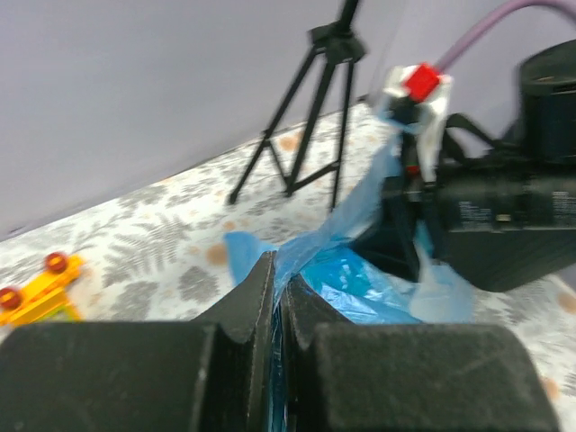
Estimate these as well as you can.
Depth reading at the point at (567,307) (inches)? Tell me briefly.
The distance from the camera to the point at (567,307) is 24.5in.

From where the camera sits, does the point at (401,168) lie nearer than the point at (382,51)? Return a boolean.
True

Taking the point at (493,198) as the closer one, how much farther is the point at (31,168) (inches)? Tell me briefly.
The extra depth of the point at (31,168) over the point at (493,198) is 9.0in.

